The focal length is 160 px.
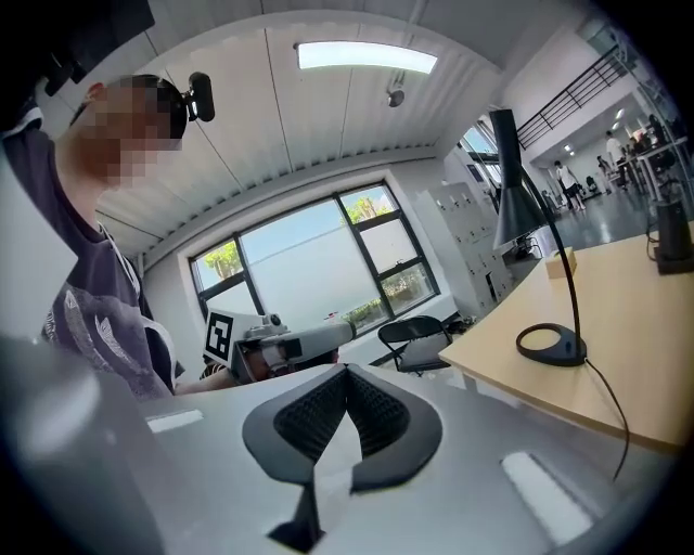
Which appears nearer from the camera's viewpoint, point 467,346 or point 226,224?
point 467,346

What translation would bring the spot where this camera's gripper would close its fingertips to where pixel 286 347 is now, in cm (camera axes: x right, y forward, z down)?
(-5.7, 5.6, 1.7)

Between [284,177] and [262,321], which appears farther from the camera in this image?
[284,177]

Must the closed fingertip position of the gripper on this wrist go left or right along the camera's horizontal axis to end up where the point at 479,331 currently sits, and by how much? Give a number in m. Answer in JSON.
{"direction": "right", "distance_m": 0.488}

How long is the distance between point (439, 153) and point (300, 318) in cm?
376.7

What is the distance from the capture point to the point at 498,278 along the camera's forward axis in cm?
182.8

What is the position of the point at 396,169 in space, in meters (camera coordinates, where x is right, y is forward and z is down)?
(0.801, 2.275, -1.811)

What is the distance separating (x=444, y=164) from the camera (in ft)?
8.040

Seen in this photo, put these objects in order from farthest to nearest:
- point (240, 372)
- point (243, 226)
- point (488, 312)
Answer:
point (243, 226), point (488, 312), point (240, 372)

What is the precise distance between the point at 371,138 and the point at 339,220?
1.287m

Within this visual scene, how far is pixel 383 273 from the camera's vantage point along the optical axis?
240.7 cm

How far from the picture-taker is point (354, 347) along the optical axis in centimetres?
195.8

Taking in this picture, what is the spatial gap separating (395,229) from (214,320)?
105.17 inches

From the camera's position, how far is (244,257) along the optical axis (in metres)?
2.136

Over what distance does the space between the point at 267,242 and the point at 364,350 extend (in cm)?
203.4

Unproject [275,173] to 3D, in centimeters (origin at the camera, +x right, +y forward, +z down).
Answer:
(-93.3, 184.3, -143.4)

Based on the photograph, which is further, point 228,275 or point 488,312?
point 228,275

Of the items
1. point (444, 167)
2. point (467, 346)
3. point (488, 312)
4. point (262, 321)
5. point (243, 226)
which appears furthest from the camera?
point (444, 167)

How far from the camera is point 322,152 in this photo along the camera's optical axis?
1.810 m

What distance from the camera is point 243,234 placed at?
2194 millimetres

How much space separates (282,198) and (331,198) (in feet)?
2.508

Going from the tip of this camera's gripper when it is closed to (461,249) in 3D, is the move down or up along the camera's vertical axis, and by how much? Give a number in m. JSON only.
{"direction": "up", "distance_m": 0.455}

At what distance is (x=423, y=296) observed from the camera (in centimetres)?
251.0

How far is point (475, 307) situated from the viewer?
1.800 meters

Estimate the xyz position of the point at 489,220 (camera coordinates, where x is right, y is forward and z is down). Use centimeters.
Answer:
(272.8, 243.3, -117.6)

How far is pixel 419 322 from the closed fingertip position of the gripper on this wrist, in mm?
921

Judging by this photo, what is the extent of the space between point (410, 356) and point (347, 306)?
1230 mm
